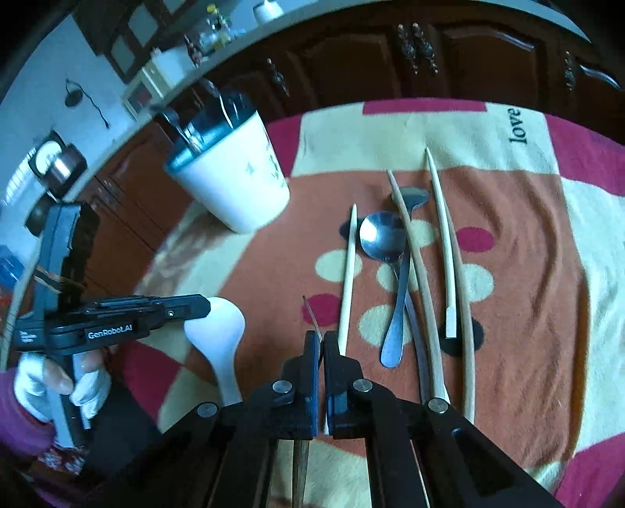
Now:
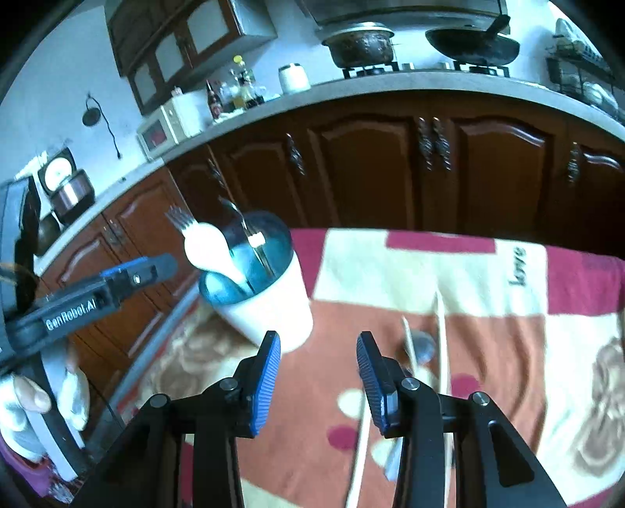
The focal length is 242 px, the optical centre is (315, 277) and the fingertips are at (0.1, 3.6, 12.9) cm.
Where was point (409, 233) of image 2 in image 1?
[388, 101]
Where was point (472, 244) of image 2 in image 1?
[459, 104]
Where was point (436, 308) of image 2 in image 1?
[427, 163]
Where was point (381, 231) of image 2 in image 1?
[358, 104]
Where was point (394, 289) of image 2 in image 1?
[377, 151]
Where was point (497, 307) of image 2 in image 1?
[500, 161]
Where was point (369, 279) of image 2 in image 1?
[349, 146]
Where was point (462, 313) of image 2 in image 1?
[458, 165]
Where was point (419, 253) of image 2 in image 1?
[400, 114]
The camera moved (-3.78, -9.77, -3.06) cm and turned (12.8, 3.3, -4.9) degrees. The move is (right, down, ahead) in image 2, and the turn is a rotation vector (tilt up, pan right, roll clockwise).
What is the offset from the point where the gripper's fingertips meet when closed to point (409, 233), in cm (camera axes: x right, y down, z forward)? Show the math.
Same point in image 1: (388, 101)
Lens distortion: too large to triangulate
Depth by eye ≈ 31.8 cm
Right of the camera ≈ 13.2 cm
Down from the camera ≈ -6.1 cm
Offset = (right, down, depth) − fingertips = (13.2, -6.1, 31.8) − (0.1, 3.6, 12.9) = (13.1, -9.7, 18.9) cm
Between the fingers? no
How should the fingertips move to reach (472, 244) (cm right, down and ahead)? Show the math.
Same point in image 1: (459, 104)
Lens distortion: too large to triangulate
Depth by eye ≈ 27.2 cm
Right of the camera ≈ 21.1 cm
Down from the camera ≈ -4.5 cm
Offset = (right, down, depth) − fingertips = (21.1, -4.5, 27.2) − (0.1, 3.6, 12.9) = (21.0, -8.1, 14.3) cm
Between the fingers? no
